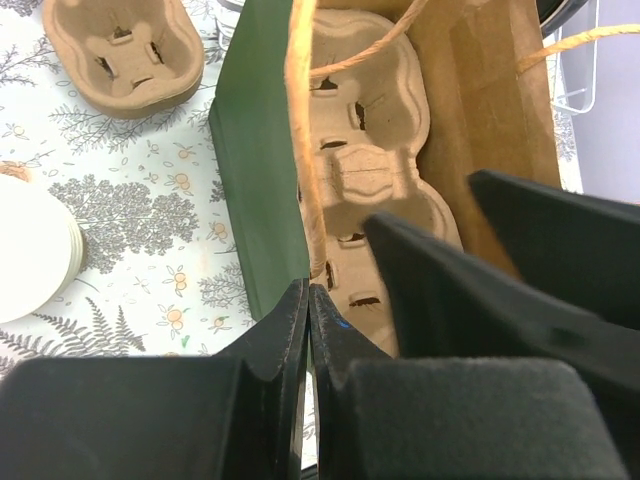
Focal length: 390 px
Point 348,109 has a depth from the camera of 26.9 centimetres.
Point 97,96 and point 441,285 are 29.5 centimetres apart.
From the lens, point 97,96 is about 29.6 centimetres away.
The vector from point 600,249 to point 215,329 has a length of 32.9 centimetres.
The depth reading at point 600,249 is 14.3 centimetres.
